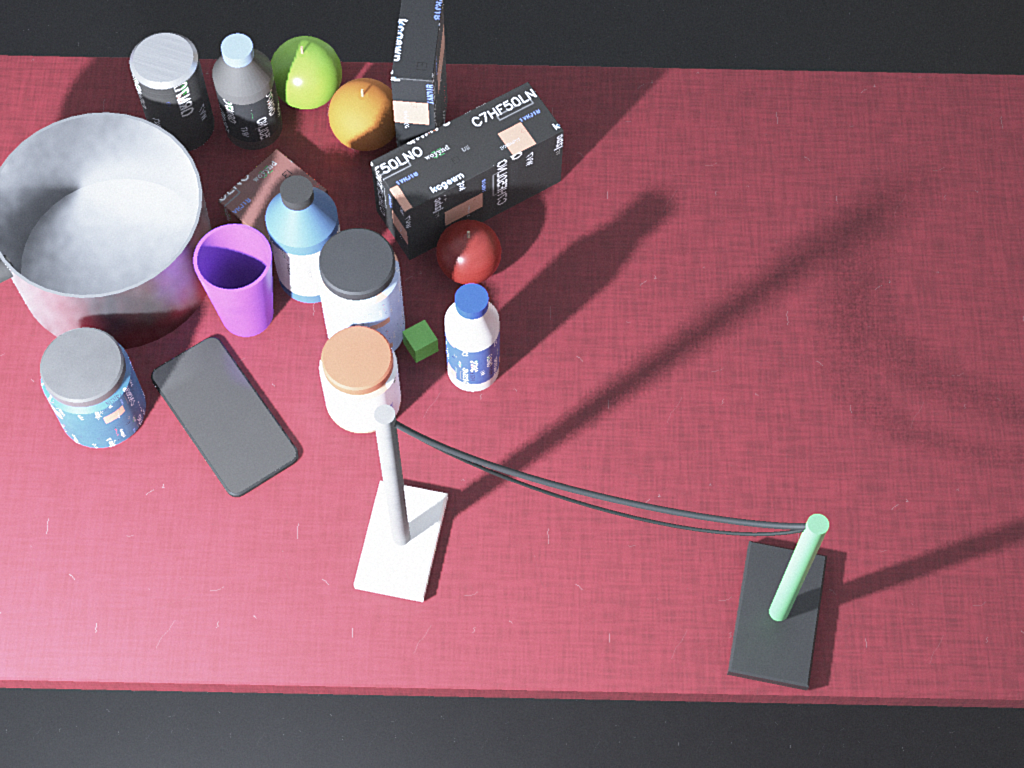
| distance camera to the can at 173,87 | 1.76 m |
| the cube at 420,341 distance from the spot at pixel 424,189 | 0.14 m |
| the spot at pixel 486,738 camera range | 2.50 m |
